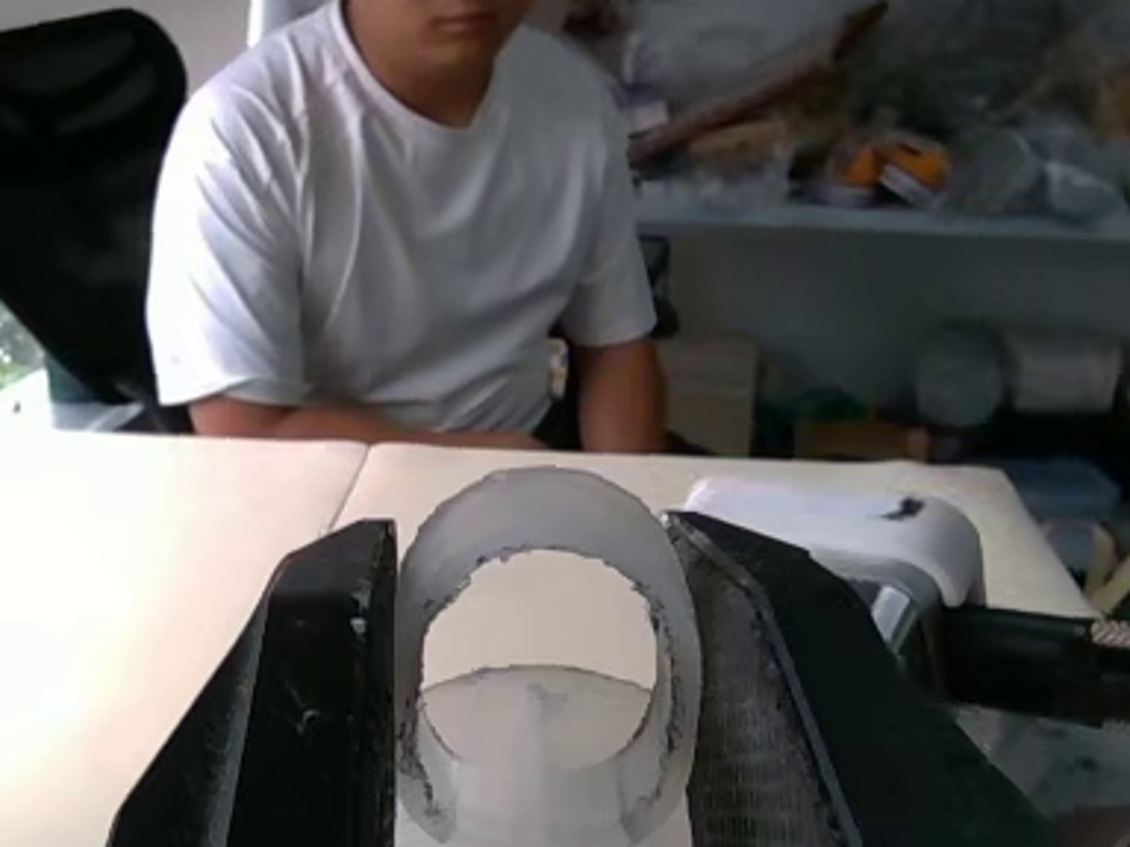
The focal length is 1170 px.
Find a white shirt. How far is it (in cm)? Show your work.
Position in the image: (366, 254)
Endpoints: (160, 195), (634, 241)
Apparent span = sqrt((634 - 160)^2 + (241 - 195)^2) = 476 px
True span ≈ 41.2 cm
Depth = focal length * true span / apparent span = 1170 * 41.2 / 476 = 101.3 cm
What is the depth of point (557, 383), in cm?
110.3
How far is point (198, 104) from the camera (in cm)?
91.7
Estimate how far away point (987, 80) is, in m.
1.459
